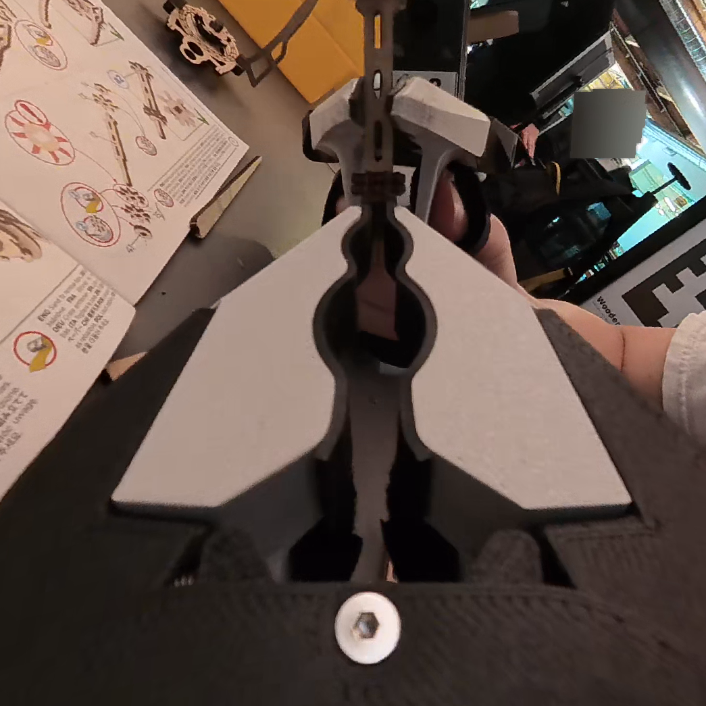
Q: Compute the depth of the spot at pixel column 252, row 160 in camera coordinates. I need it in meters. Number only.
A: 0.286
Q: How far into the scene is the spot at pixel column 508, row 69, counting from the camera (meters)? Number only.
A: 1.613
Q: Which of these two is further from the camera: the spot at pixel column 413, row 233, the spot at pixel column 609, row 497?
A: spot at pixel column 413, row 233
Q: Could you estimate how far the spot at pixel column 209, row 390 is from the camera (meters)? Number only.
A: 0.083
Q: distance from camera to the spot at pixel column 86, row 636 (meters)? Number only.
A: 0.058
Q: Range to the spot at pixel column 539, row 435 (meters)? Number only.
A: 0.074
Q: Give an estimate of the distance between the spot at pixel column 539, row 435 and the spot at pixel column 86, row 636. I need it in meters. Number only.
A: 0.054
